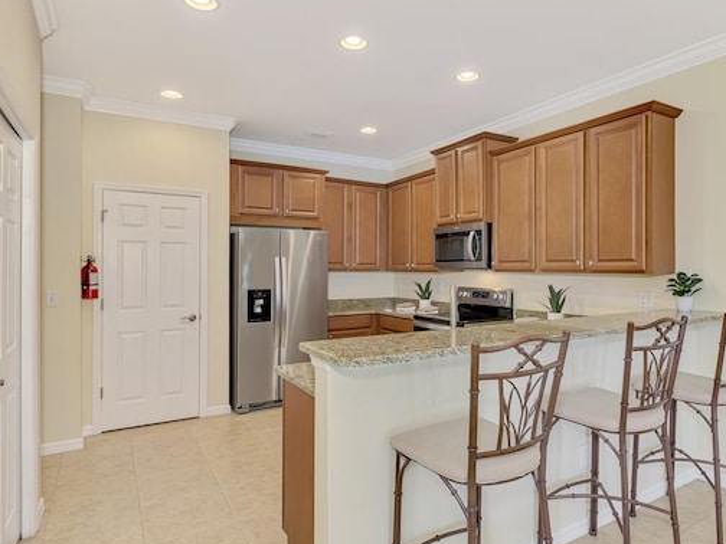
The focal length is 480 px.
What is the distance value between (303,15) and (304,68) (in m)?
0.68

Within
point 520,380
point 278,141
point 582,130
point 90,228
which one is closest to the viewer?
point 520,380

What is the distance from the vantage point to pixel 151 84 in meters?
3.59

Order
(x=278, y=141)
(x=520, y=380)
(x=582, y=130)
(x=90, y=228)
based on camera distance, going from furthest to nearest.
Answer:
(x=278, y=141)
(x=90, y=228)
(x=582, y=130)
(x=520, y=380)

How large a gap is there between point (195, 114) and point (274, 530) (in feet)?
11.1

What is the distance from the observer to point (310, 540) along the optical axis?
1.96 m

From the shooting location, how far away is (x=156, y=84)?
3588 mm

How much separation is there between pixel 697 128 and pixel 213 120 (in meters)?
3.77

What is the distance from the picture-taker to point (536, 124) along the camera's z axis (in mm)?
3990

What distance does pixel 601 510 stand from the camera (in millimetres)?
2446

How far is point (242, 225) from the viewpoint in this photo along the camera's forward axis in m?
4.83

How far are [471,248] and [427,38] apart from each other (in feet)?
6.48

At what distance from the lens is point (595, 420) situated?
193cm

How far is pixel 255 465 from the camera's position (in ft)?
10.9

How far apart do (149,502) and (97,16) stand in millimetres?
2721

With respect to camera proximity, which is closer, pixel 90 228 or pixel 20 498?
pixel 20 498

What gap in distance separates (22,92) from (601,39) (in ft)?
9.98

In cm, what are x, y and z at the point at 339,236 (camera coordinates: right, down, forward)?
(-26, -41, 555)

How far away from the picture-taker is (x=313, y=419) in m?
1.87

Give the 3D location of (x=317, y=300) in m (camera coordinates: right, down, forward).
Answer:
(-0.44, 0.28, 4.84)

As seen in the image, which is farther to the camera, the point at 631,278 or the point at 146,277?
the point at 146,277

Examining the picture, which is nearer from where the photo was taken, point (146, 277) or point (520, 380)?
point (520, 380)

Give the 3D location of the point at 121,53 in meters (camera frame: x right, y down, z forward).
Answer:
(-1.51, -1.38, 3.11)
